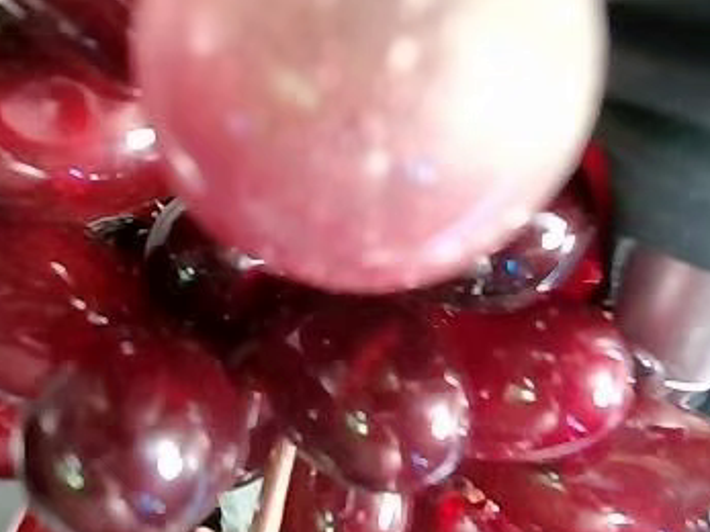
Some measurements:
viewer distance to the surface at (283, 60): 2.4 in
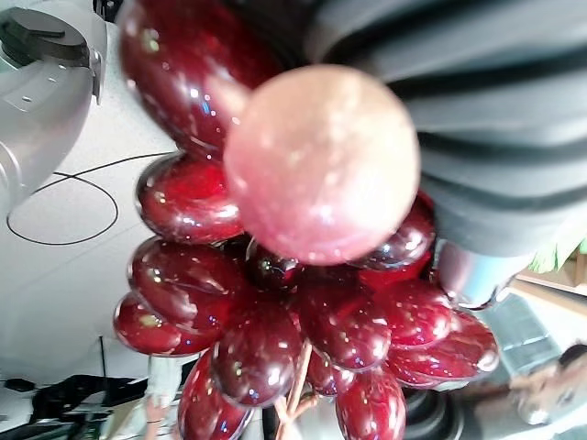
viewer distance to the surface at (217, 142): 2.7 in
